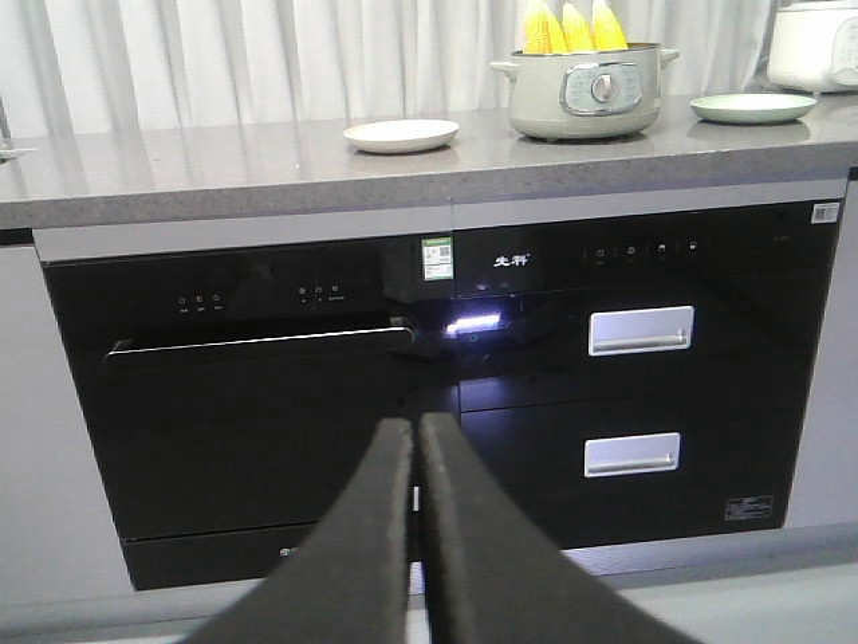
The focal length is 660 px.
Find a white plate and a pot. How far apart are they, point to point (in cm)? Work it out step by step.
White plate: at (416, 141), depth ≈ 104.0 cm
Pot: at (582, 94), depth ≈ 99.5 cm
Offset in the image plane ≈ 25.4 cm
Depth offset = 104.0 − 99.5 = 4.5 cm
Straight-line distance = √(offset in the image plane² + depth offset²) = √(25.4² + 4.5²) = 25.8 cm
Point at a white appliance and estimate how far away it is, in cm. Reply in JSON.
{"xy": [814, 36], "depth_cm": 133.5}
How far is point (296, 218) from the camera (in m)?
0.95
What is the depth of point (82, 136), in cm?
145.6
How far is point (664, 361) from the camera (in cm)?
108.2
